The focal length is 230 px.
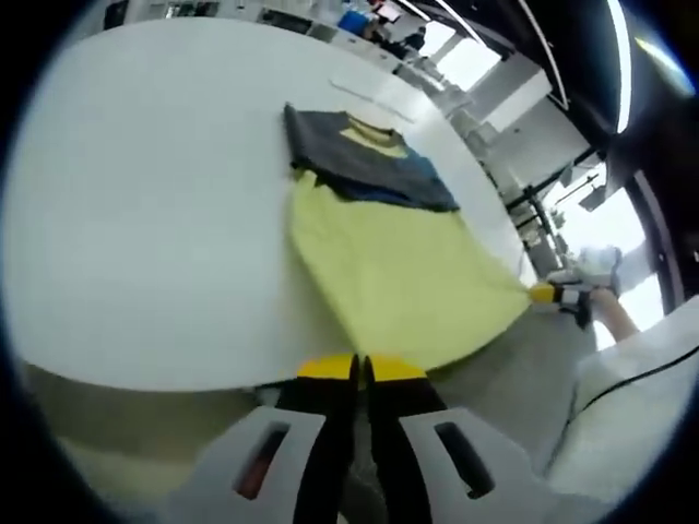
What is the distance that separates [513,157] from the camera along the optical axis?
3.695 meters

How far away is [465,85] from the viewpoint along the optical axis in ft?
12.075

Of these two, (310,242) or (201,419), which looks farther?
(310,242)

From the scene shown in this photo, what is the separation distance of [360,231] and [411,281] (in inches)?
3.16

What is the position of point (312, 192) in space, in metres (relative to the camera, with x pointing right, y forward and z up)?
(-0.051, 0.250, 0.072)

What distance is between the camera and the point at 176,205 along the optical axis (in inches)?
6.32

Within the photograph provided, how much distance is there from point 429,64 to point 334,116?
180.44 inches

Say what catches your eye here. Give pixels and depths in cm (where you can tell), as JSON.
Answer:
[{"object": "garment", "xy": [393, 273], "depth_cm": 25.4}, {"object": "white bench", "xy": [142, 218]}]

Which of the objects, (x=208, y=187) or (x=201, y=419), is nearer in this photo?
(x=201, y=419)

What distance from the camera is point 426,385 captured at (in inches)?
3.12

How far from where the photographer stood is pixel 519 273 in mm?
566

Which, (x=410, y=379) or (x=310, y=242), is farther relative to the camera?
(x=310, y=242)

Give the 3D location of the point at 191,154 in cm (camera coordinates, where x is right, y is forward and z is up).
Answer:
(-18.4, 18.8, 11.3)

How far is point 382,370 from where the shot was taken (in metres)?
0.093

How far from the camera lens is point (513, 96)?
106.51 inches

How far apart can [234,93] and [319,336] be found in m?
0.380

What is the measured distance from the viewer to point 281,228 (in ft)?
0.709

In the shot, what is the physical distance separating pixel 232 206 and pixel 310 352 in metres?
0.152
